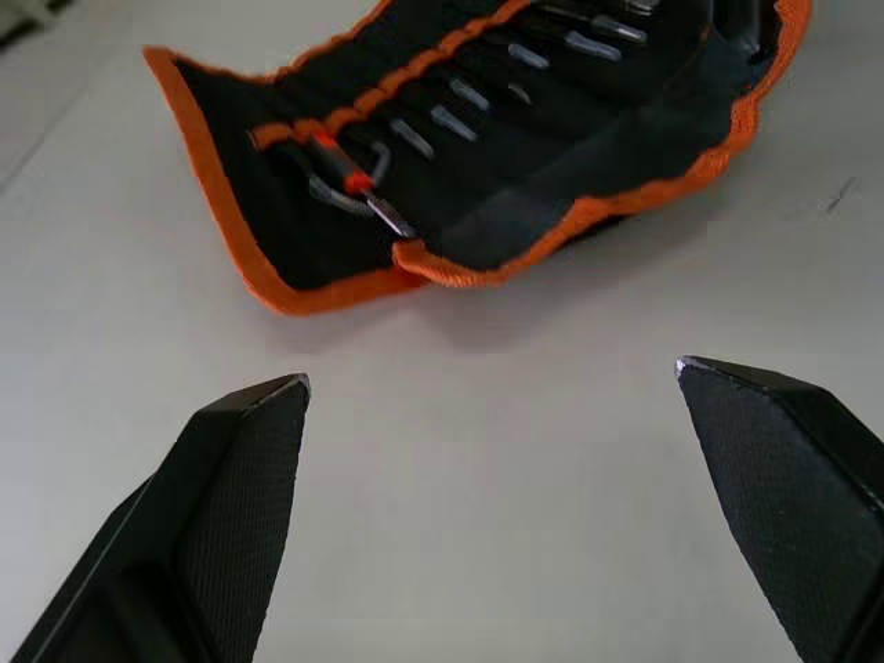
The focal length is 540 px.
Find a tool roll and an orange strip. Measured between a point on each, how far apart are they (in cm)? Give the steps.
Tool roll: at (456, 137), depth ≈ 20.3 cm
Orange strip: at (587, 213), depth ≈ 14.4 cm
Difference across the image ≈ 5.3 cm
Depth difference = 20.3 − 14.4 = 5.9 cm
Straight-line distance = √(difference across the image² + depth difference²) = √(5.3² + 5.9²) = 7.9 cm
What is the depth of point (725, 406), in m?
0.084
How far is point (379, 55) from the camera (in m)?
0.245
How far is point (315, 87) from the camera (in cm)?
23.9
